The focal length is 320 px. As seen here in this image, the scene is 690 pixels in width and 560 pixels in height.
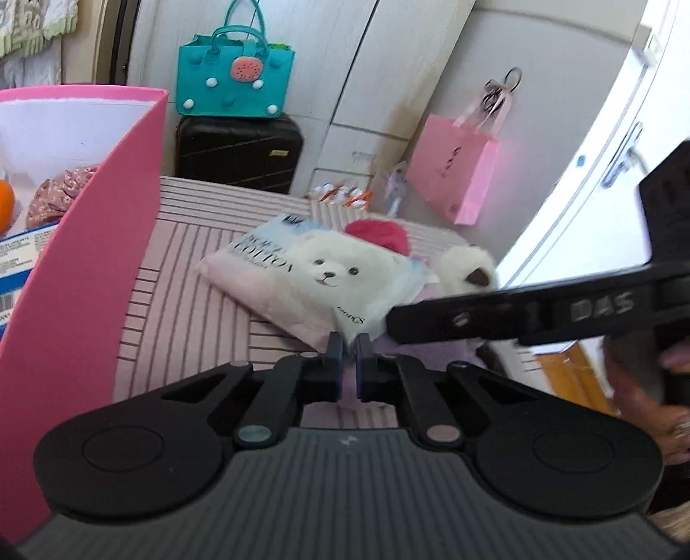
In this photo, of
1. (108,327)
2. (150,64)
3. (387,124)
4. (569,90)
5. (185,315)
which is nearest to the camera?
(108,327)

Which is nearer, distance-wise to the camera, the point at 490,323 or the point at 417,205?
the point at 490,323

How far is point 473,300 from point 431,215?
95.0cm

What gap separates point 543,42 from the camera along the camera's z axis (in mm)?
609

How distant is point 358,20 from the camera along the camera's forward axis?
30.84 inches

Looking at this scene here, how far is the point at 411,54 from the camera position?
91.3cm

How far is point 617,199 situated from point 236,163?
1.099 m

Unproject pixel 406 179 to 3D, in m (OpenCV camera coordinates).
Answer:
(0.202, -0.294, 1.061)

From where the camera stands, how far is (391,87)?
0.990 m

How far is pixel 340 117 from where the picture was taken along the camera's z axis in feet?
3.381

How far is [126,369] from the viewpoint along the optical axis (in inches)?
5.85

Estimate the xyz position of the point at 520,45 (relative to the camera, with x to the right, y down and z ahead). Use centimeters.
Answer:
(51.8, -65.8, 69.0)

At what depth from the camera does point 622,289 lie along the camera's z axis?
0.073 m

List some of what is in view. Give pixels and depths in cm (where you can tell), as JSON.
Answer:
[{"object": "pink gift bag", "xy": [453, 172], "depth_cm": 86.7}, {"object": "orange ball", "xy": [6, 206]}, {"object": "striped bed cover", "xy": [189, 318], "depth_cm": 19.2}]

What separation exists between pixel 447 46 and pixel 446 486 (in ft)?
4.077

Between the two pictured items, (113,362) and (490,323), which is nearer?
(490,323)

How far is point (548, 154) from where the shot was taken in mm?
643

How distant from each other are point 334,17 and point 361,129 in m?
0.430
